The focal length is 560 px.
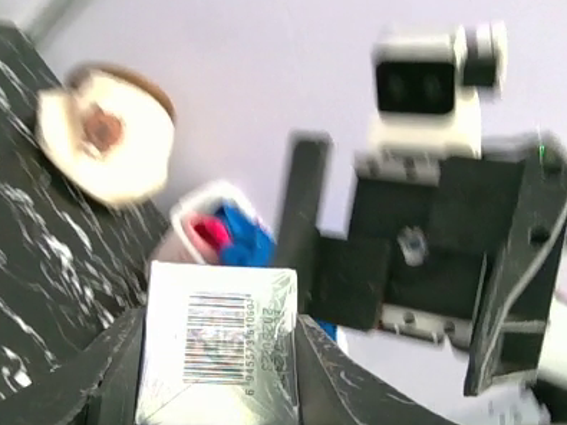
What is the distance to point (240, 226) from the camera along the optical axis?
84.0 cm

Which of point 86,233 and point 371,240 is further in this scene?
point 86,233

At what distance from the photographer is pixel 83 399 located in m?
0.080

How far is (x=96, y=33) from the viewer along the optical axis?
0.907 meters

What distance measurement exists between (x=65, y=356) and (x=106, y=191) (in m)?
0.266

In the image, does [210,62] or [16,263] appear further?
[210,62]

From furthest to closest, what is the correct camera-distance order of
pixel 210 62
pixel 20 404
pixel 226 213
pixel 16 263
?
pixel 210 62
pixel 226 213
pixel 16 263
pixel 20 404

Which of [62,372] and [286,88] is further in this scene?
[286,88]

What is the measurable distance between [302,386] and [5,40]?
0.866 meters

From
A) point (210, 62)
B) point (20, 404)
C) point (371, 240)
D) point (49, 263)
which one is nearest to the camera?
point (20, 404)

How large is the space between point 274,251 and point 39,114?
589 mm

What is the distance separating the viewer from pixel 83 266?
66.5 cm

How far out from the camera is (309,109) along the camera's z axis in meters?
0.877

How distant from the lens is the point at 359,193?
12.63 inches

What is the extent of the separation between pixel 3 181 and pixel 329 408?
647mm

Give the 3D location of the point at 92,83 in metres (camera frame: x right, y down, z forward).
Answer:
(-0.261, -0.176, 0.756)

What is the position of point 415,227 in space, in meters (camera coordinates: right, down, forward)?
(0.069, 0.008, 0.304)

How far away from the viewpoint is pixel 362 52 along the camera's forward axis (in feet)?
2.757

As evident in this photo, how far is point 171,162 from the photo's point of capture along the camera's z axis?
937mm

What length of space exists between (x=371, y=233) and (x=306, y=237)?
0.050 metres

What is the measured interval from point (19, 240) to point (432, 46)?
0.493 metres

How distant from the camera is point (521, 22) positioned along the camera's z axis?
786 millimetres

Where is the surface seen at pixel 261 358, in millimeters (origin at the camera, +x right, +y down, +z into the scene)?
(-5, 33, 125)
